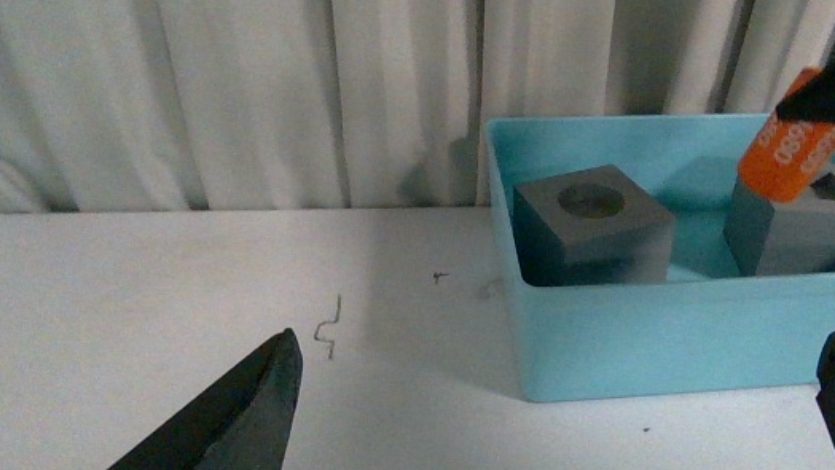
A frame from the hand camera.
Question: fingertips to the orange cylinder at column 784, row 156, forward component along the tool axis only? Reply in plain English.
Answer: The orange cylinder at column 784, row 156 lies ahead of the gripper tips, along the gripper axis, by 11.9 inches.

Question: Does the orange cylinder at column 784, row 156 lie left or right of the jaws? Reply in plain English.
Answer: Compared with the jaws, the orange cylinder at column 784, row 156 is off to the right.

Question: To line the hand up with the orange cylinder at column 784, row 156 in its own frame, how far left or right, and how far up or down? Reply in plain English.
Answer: To line the gripper up with the orange cylinder at column 784, row 156 in its own frame, it should move 7.4 inches to the right and 4.5 inches down.

